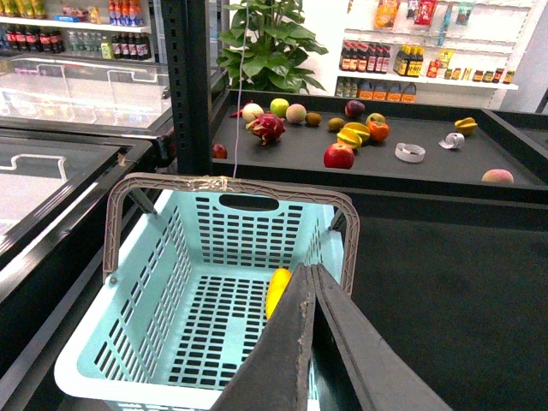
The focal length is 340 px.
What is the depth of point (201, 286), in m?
0.66
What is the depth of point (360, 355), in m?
0.07
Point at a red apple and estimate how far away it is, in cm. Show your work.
Location: (337, 156)
Edges: (324, 155), (354, 155)
Size in pixels = 354 - 324 = 30 px
Actual size ≈ 9.4 cm
Depth = focal length * actual size / size in pixels = 340 * 9.4 / 30 = 106.5 cm
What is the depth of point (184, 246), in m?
0.63
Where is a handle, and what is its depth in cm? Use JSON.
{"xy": [135, 180], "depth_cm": 38.7}
